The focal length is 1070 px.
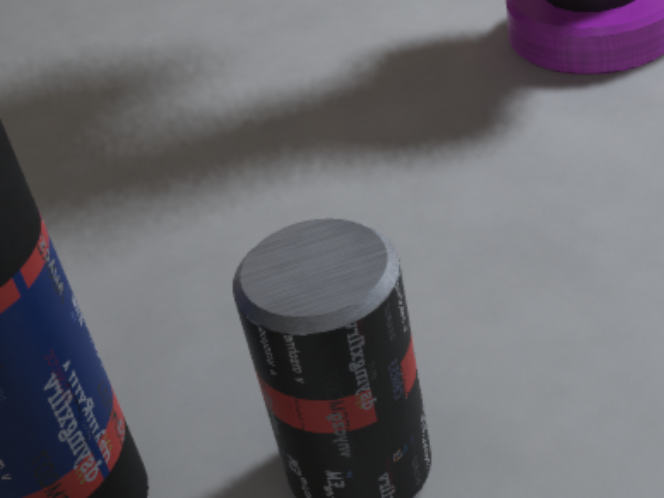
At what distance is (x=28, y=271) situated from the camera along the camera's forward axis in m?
0.39

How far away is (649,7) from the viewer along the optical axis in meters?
0.70

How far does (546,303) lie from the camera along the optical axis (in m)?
0.55

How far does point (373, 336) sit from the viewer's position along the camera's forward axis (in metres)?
0.40

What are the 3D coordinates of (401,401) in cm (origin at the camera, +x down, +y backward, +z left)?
(6.1, -43.4, -2.8)

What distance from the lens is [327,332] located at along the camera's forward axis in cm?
39.3

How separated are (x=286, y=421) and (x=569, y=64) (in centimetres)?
37.9

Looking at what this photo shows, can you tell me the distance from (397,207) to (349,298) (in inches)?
9.68

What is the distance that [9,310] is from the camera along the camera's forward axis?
15.29 inches

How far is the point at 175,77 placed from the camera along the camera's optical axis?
31.82 inches

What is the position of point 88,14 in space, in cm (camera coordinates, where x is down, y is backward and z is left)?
(-20.5, -92.5, 21.3)

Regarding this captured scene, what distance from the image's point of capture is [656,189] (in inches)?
24.06
